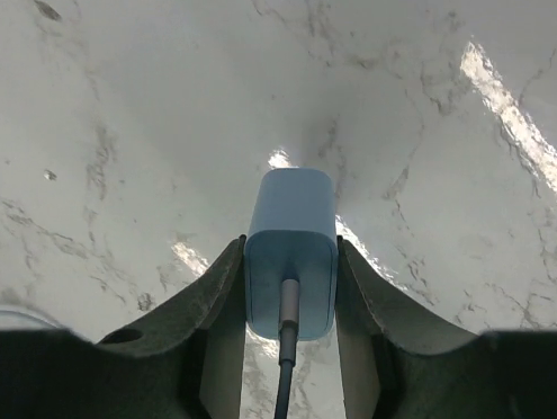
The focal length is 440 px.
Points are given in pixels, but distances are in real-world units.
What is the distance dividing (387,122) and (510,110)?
4.5cm

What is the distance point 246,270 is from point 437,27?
4.37 inches

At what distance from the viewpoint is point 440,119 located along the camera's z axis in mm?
165

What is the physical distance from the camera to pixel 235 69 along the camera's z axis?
0.180 meters

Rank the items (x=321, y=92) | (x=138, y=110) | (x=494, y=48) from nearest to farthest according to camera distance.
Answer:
(x=494, y=48)
(x=321, y=92)
(x=138, y=110)

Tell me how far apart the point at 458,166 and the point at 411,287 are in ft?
0.196

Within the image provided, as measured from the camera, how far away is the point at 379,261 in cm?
19.6

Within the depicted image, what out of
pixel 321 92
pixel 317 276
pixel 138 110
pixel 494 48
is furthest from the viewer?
pixel 138 110

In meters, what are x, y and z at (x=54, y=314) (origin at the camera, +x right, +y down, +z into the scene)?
(-0.134, 0.063, 0.272)

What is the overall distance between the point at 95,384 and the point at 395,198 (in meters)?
0.159

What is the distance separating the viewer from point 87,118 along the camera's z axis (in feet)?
0.690

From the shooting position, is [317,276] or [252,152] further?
[252,152]

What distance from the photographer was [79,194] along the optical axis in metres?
0.230

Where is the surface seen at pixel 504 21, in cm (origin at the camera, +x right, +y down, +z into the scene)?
(7.9, -6.5, 14.6)

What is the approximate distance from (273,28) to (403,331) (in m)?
0.134

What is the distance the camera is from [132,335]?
0.075m

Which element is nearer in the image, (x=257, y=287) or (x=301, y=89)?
(x=257, y=287)

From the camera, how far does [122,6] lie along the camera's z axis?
0.602 feet

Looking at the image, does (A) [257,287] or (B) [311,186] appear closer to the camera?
(A) [257,287]

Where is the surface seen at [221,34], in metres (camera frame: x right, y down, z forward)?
(-0.023, -0.071, 0.176)

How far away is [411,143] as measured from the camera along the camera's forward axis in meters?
0.172

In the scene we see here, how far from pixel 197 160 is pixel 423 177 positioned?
100 millimetres

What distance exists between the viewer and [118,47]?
0.629ft
